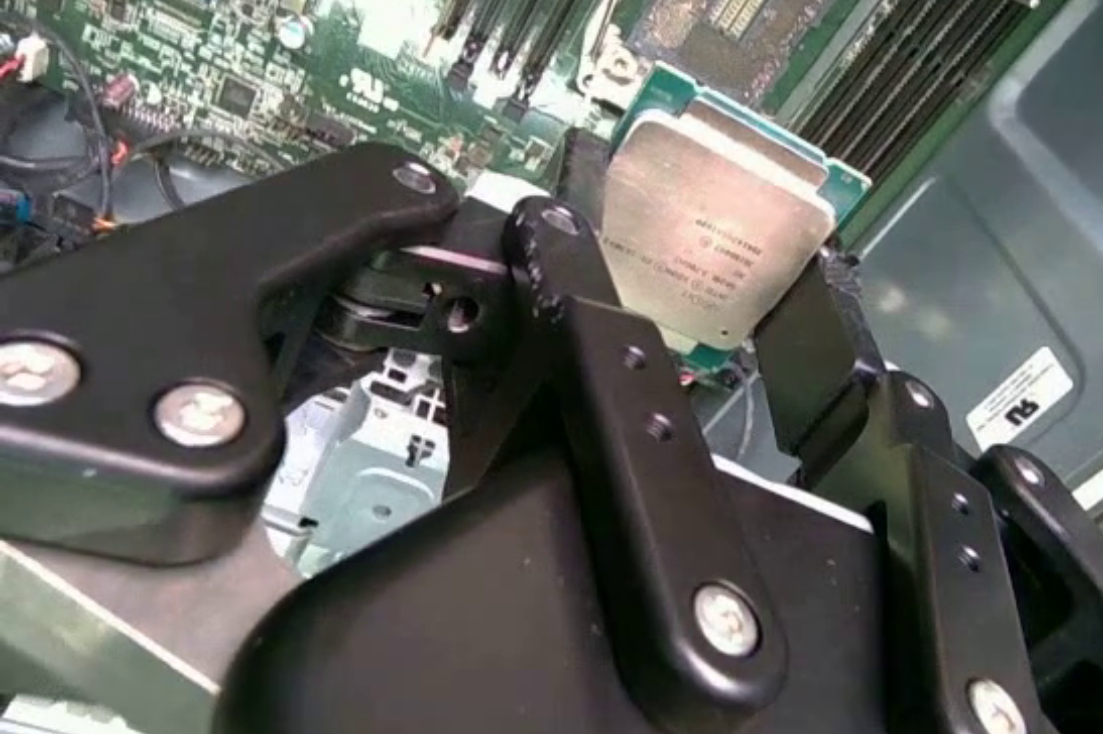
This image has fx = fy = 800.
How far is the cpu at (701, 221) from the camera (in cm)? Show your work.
Physical size ~ 4.2 cm
Edge pixels: (607, 167), (797, 277)
Size in pixels = sqrt((797 - 607)**2 + (277 - 167)**2) = 220 px
Distance from the camera = focal length * physical size / size in pixels = 800 * 4.2 / 220 = 15.3 cm
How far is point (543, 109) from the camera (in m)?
0.276
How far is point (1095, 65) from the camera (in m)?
0.241
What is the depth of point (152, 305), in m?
0.068
